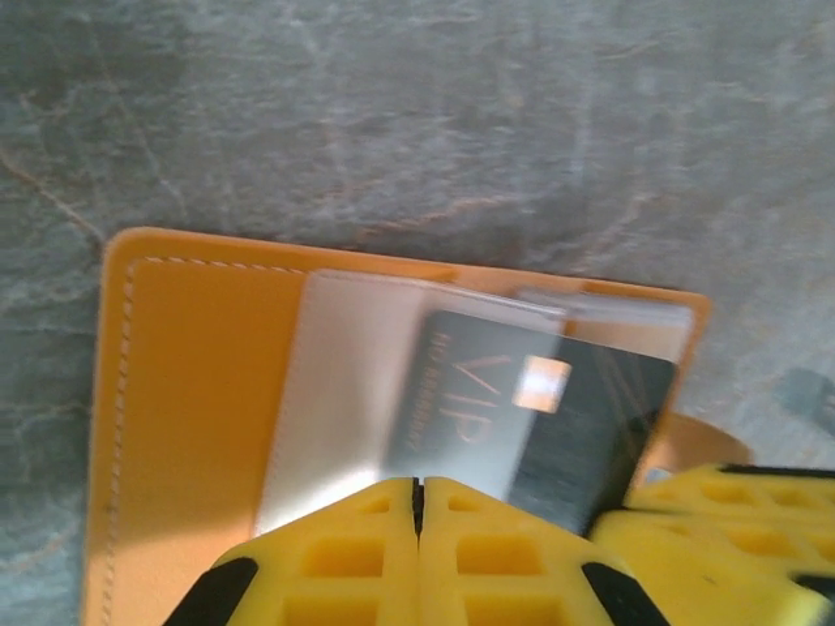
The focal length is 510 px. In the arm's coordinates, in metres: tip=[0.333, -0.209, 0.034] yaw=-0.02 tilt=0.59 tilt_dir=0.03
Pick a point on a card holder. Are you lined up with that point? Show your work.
Card holder: pixel (197, 393)
Where the gripper would land: (383, 466)
Gap right in the image ≈ -0.030 m
Gap up in the image ≈ 0.025 m
Image right, in the arm's axes = (cos(yaw), sin(yaw)) = (cos(-0.02), sin(-0.02)) = (1.000, -0.020)
Image up, in the arm's axes = (-sin(yaw), cos(yaw)) = (0.020, 1.000)
Move = gap right × image right + gap up × image up = -0.030 × (1.000, -0.020) + 0.025 × (0.020, 1.000) = (-0.029, 0.026) m
New position = tip + move = (0.333, -0.209) + (-0.029, 0.026) = (0.304, -0.183) m
Distance to move = √((-0.029)² + 0.026²) = 0.039 m
Lined up (within 0.02 m)? 0.039 ≥ 0.02, so no
